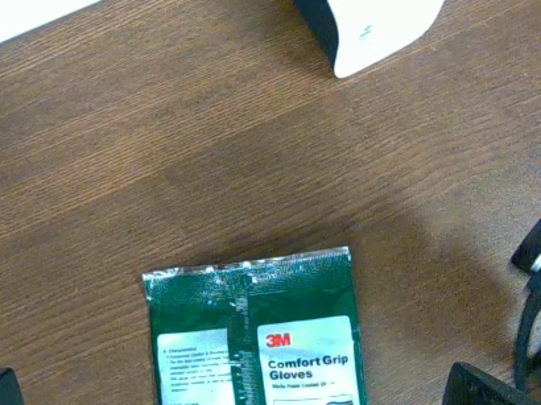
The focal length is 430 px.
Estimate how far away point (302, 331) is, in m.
0.27
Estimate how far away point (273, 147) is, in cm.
32.2
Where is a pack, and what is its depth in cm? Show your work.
Location: (256, 334)
Edge pixels: (157, 385), (361, 360)
Size in the image = √((361 − 157)² + (385 − 360)²) = 206 px
Physical size ≈ 13.3 cm
Depth = focal length × physical size ÷ size in the image = 430 × 13.3 ÷ 206 = 27.8 cm
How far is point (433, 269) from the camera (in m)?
0.31
